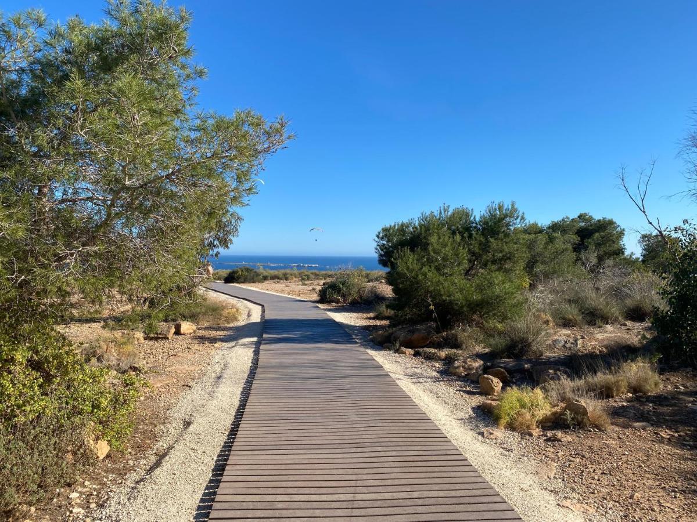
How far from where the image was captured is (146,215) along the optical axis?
15.6ft

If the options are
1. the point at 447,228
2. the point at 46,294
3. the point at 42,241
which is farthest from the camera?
the point at 447,228

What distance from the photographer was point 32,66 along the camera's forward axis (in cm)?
493

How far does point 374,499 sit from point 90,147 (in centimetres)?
419

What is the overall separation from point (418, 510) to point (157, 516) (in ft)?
7.52

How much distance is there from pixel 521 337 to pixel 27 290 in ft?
31.0

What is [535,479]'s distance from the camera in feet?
15.3

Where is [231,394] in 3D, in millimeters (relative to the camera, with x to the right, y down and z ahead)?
(-2031, 2314, 7750)

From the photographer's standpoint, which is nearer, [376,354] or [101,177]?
[101,177]

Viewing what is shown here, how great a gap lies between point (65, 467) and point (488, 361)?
8.38m

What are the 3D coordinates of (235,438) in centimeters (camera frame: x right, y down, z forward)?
(-137, 216, 543)

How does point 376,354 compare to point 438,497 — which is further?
point 376,354

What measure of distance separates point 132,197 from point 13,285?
1.35 m

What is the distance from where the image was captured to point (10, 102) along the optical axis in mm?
4648

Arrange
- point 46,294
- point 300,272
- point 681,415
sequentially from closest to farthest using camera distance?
point 46,294
point 681,415
point 300,272

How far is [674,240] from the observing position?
8.84 m

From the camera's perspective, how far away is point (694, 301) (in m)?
7.74

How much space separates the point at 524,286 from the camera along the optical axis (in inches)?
677

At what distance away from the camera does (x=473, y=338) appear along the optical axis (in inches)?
476

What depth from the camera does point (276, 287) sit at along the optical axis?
122 ft

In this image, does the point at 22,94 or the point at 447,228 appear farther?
the point at 447,228

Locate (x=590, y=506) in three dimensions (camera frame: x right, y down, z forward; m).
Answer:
(2.23, 2.27, 4.12)

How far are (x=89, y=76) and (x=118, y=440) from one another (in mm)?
4155
